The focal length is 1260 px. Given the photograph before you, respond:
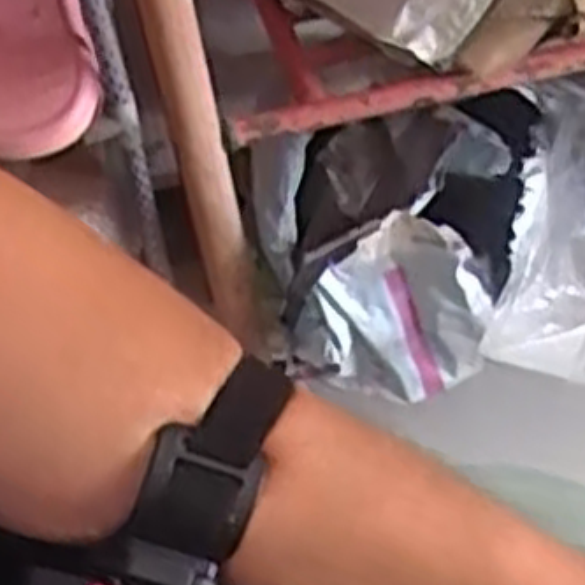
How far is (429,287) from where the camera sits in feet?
2.761

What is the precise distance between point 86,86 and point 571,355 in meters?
0.369

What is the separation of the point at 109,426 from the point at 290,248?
0.507 meters

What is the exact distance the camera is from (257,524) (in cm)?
39.7

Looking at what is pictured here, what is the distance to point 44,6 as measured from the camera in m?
0.852

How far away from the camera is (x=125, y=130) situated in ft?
2.763

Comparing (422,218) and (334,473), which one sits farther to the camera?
(422,218)

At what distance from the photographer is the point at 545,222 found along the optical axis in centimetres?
82.9

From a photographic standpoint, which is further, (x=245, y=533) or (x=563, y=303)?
(x=563, y=303)

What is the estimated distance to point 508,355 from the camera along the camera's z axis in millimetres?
847

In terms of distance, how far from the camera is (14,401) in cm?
38.8

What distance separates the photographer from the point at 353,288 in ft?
2.735

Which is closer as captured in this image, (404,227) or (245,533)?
(245,533)

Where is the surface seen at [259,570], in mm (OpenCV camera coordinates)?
(-11, 91, 411)

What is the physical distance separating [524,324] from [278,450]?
18.42 inches

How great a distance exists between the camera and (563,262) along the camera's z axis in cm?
82.9

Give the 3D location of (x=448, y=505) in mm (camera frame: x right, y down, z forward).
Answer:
(50, 68, 400)

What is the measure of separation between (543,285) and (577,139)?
0.108 m

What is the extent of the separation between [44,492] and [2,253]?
0.076 m

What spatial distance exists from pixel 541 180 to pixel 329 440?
476 millimetres

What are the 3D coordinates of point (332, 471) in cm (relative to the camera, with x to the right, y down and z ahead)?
(1.3, 5.6, 39.7)
